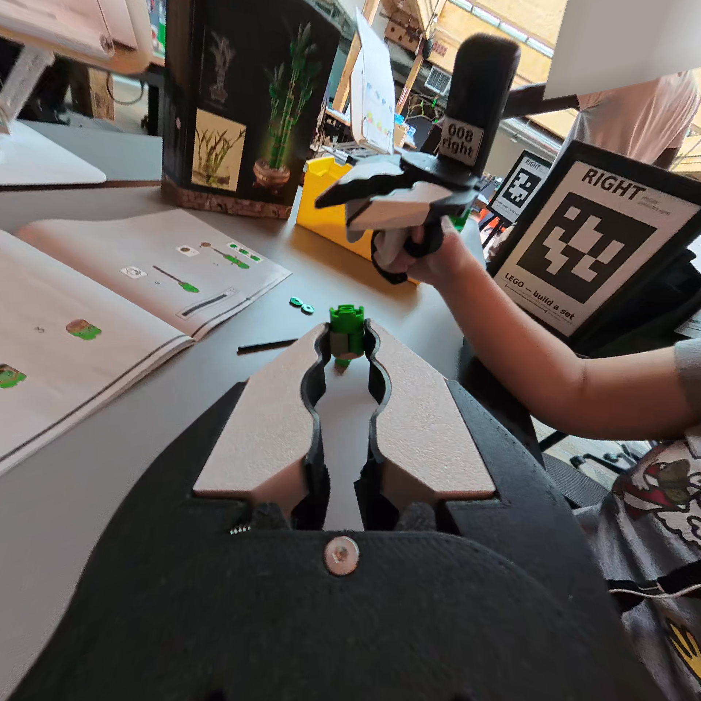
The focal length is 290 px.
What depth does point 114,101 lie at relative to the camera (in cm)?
235.8

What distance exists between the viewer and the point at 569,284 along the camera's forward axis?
0.58m

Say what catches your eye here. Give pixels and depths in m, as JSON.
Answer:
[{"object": "thin black rod", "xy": [267, 346], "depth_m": 0.280}, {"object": "marker sign", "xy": [591, 242], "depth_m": 0.543}, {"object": "short green bamboo segment", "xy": [346, 322], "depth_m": 0.130}, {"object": "open instruction booklet", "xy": [113, 303], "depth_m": 0.230}]

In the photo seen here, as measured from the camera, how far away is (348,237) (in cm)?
26.4

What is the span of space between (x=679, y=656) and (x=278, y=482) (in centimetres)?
33.8

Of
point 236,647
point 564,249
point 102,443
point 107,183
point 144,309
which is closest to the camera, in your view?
point 236,647

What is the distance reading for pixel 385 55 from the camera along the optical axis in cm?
129.3

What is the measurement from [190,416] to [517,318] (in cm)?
35.5

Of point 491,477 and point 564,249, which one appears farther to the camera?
point 564,249

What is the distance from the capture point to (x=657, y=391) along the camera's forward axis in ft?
1.00

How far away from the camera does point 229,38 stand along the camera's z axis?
1.063 feet

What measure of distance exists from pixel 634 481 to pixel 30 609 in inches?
17.62

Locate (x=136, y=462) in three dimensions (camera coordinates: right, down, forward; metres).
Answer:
(-0.122, 0.064, 0.168)

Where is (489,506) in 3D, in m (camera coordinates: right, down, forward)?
(0.029, 0.032, 0.061)

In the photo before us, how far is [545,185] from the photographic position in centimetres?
57.2

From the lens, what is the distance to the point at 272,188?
0.48m

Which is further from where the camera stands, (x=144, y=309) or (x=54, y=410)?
(x=144, y=309)

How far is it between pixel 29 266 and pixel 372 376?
0.928 feet
